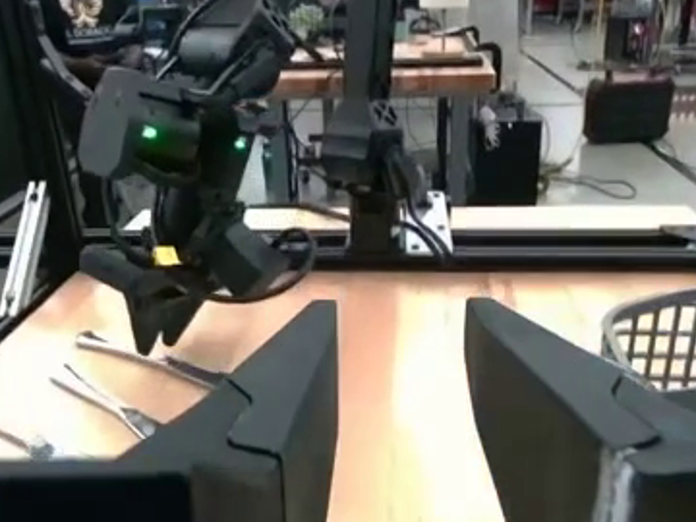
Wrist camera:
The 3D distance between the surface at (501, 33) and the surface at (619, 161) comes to 1.04 m.
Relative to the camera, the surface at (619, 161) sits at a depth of 3.50 m.
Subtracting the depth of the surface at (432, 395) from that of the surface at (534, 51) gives 4.38 m.
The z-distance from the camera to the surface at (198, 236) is 0.47 m.
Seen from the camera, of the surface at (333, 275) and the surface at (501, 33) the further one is the surface at (501, 33).
